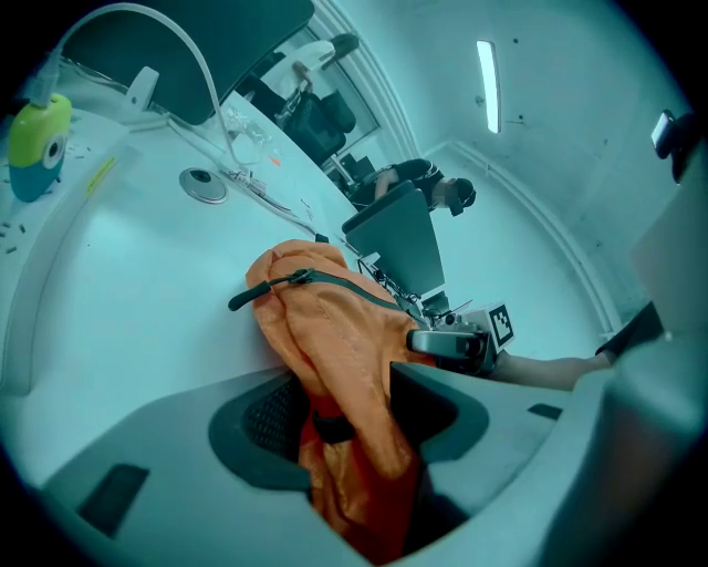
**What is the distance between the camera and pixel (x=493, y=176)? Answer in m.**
About 1.875 m.

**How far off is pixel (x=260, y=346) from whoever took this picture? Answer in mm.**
About 134 mm.

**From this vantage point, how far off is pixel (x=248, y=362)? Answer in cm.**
About 11.7 cm.

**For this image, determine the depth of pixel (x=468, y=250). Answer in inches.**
About 77.9 in.

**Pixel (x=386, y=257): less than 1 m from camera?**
Yes.

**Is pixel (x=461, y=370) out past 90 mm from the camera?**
Yes.

